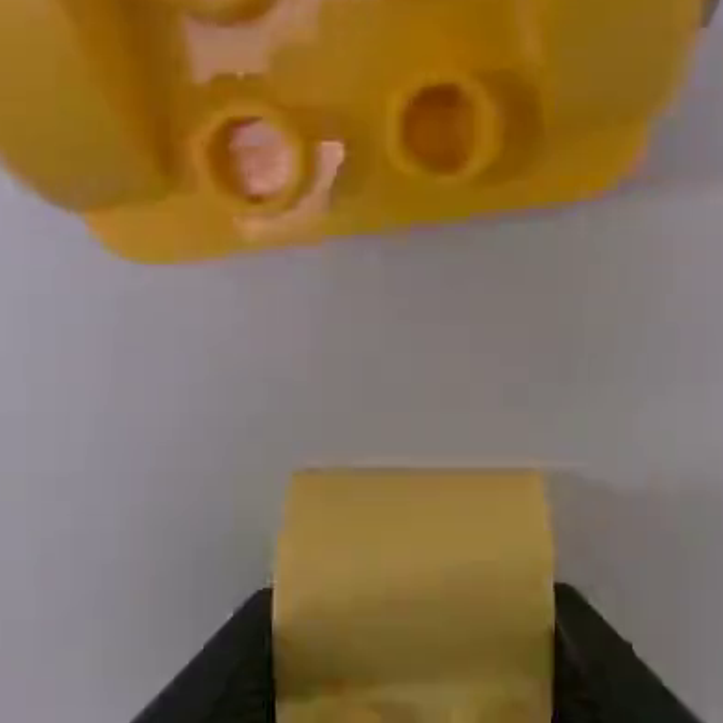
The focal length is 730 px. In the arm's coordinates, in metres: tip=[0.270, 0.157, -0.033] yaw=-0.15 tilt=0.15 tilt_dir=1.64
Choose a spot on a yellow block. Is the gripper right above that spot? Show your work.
Yellow block: pixel (415, 540)
Where the gripper would land: (418, 627)
Gap right in the picture ≈ -0.001 m
Gap up in the picture ≈ 0.018 m
Picture right, in the arm's axes = (cos(yaw), sin(yaw)) = (cos(-0.15), sin(-0.15)) = (0.989, -0.149)
Picture up, in the arm's axes = (-sin(yaw), cos(yaw)) = (0.149, 0.989)
Move = gap right · picture right + gap up · picture up = -0.001 · (0.989, -0.149) + 0.018 · (0.149, 0.989) = (0.002, 0.018) m
New position = tip + move = (0.270, 0.157) + (0.002, 0.018) = (0.272, 0.175) m
Distance to move = √(0.002² + 0.018²) = 0.018 m
Lined up (within 0.02 m)? 0.018 < 0.02, so yes
